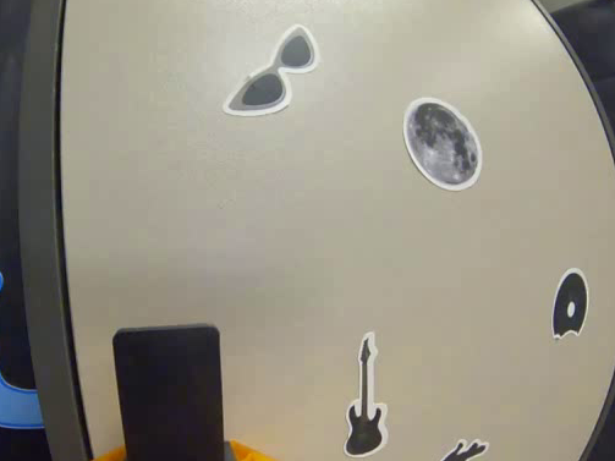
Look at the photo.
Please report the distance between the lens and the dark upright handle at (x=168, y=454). 0.088 m
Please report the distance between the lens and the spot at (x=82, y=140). 0.127 m
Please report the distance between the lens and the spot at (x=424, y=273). 0.163 m
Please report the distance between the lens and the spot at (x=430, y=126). 0.176 m
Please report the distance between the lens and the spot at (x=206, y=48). 0.144 m
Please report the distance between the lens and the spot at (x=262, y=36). 0.154 m
